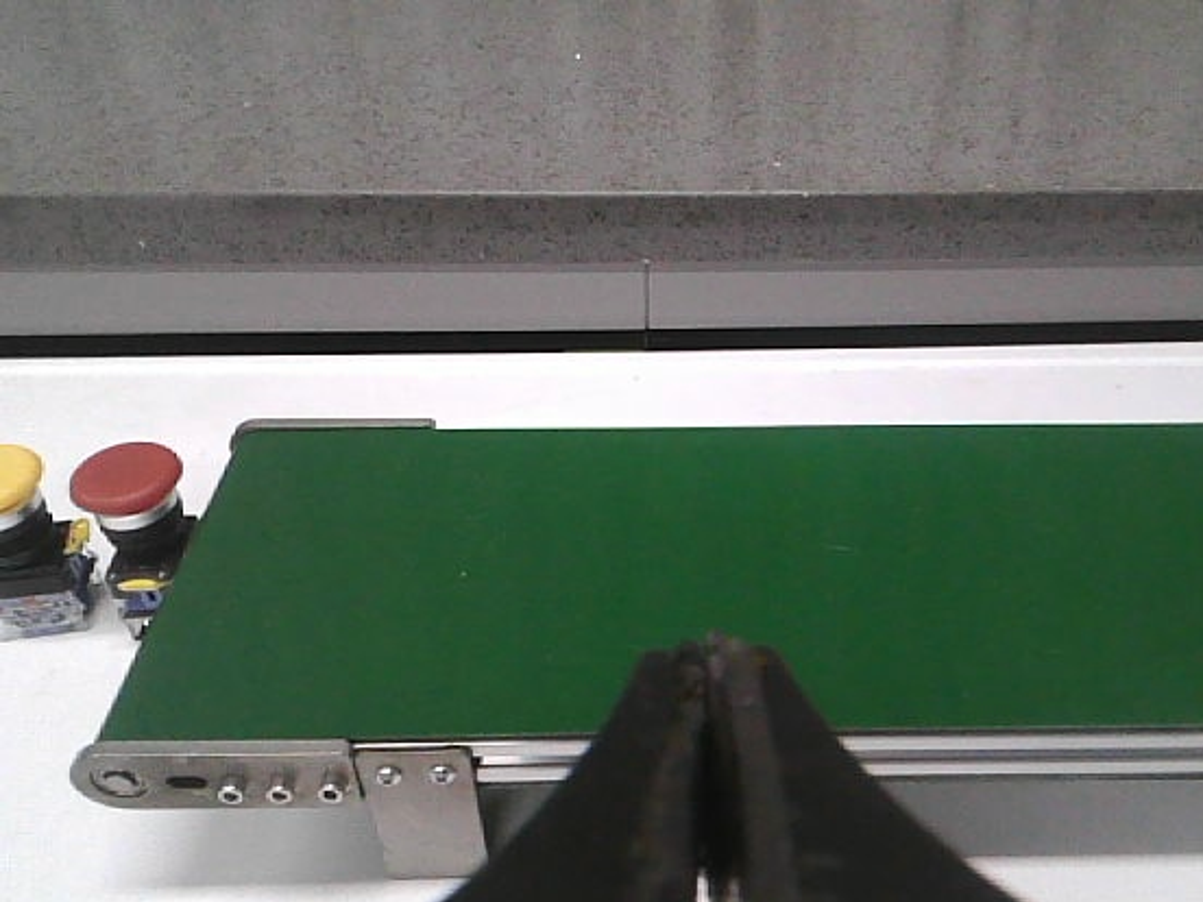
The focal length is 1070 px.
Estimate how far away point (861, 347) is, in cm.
61.3
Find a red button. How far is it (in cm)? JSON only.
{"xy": [127, 478], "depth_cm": 39.5}
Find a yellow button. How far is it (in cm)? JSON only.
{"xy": [22, 467], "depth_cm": 40.0}
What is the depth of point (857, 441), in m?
0.43
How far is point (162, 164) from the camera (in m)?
0.54
